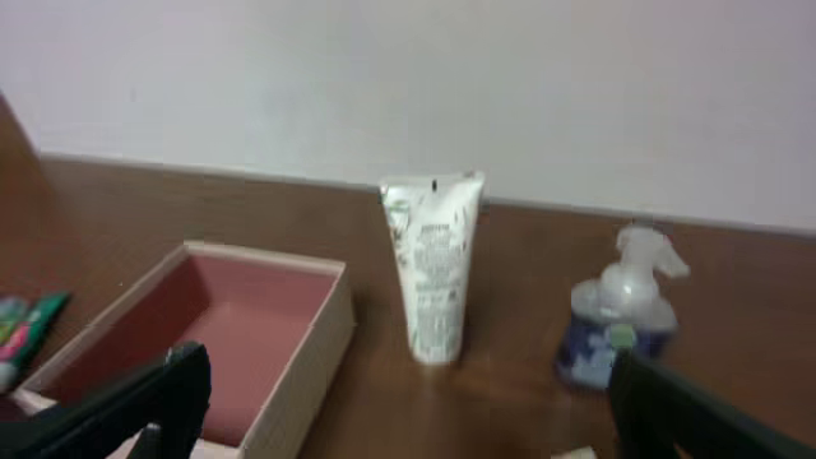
Turned a quarter turn clockwise, would the tube sit above the bottle located at 621,318 in the picture?
Yes
If the bottle located at 621,318 started tipping sideways toward the tube, which side of the bottle located at 621,318, right or left as the camera sees it, would need a brace?
Left
